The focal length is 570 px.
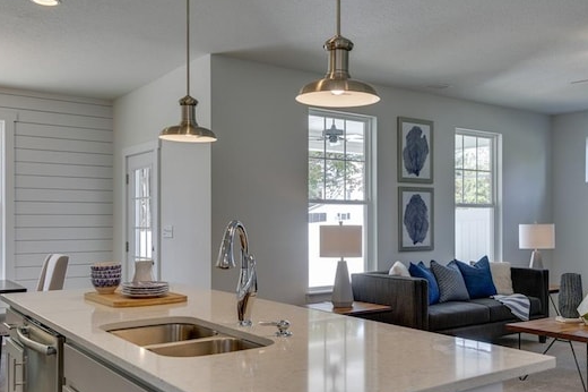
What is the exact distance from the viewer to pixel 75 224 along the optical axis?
6.38m

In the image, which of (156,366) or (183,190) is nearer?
(156,366)

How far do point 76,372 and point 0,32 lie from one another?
10.5 ft

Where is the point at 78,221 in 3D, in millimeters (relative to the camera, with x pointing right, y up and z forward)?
(-2430, -288, 6417)

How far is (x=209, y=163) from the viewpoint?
4.78 m

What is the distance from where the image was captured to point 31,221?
6.08m

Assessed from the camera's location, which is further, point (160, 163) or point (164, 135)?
point (160, 163)

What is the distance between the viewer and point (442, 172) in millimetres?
6489

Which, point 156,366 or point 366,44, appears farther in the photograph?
point 366,44

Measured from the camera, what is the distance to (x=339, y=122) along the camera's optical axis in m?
5.79

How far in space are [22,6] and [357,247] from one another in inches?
121

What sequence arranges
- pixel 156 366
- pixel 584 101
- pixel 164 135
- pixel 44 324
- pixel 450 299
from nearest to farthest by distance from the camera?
pixel 156 366
pixel 44 324
pixel 164 135
pixel 450 299
pixel 584 101

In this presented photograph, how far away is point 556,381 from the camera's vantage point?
14.4 ft

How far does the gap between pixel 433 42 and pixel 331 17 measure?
1.01 meters

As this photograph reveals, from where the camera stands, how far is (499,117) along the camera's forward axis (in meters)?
7.07

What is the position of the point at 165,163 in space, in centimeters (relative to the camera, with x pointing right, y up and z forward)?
(-123, 31, 547)

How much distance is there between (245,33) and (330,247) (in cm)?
187

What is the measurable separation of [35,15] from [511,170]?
5.63 m

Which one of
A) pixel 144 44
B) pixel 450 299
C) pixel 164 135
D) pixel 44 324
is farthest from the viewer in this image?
pixel 450 299

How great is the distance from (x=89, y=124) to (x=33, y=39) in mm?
2218

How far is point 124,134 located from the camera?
6.36 metres

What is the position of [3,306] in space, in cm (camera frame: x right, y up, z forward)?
(-291, -111, 569)

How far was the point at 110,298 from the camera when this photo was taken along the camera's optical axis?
8.43ft
